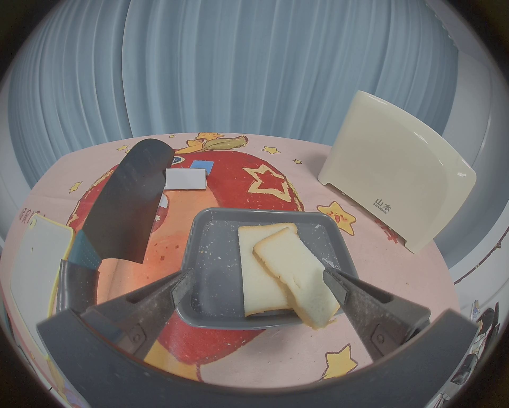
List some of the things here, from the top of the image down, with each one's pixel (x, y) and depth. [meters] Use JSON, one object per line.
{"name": "white eraser block", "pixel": [176, 179], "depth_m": 0.166}
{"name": "white bread slice", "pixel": [282, 254], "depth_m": 0.112}
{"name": "white bread slice", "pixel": [262, 293], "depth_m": 0.092}
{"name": "gray rectangular tray", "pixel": [215, 300], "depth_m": 0.088}

